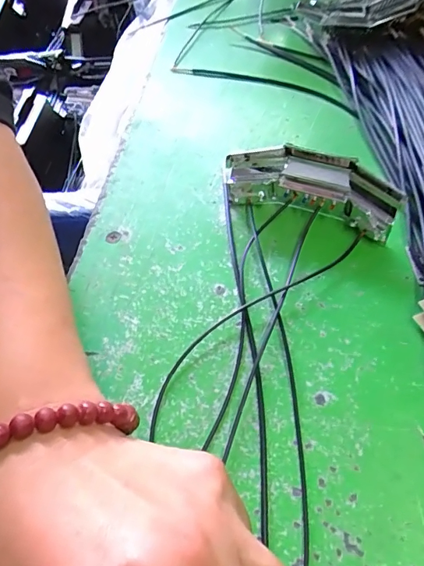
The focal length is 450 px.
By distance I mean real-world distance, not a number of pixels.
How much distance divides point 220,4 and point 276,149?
26.8 centimetres

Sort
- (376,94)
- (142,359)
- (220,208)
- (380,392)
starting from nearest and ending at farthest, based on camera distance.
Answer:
(380,392)
(142,359)
(220,208)
(376,94)

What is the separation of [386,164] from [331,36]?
0.158 m

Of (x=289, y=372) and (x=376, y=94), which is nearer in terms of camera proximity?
(x=289, y=372)

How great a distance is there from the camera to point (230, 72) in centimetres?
36.4

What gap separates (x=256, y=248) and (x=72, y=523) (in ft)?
0.546

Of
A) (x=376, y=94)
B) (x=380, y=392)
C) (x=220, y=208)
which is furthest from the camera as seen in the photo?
(x=376, y=94)

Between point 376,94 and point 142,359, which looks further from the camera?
point 376,94

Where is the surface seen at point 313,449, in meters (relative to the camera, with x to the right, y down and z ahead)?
(0.043, 0.070, 0.188)

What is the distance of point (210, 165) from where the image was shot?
302 millimetres

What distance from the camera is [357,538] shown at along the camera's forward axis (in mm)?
168

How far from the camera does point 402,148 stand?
0.938 feet

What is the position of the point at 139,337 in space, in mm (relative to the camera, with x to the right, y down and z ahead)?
(-37, 28, 229)

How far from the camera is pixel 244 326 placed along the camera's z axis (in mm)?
225

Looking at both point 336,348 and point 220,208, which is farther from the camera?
point 220,208

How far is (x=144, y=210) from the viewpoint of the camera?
0.929 feet

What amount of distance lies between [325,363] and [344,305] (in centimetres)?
3.5

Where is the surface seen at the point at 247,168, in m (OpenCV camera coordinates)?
(0.021, -0.067, 0.263)

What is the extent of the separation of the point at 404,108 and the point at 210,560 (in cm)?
29.3

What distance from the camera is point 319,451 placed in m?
0.187

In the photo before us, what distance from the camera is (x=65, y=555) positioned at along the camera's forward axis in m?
0.121

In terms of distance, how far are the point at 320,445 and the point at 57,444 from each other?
10.6 centimetres

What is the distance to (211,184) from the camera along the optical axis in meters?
0.290
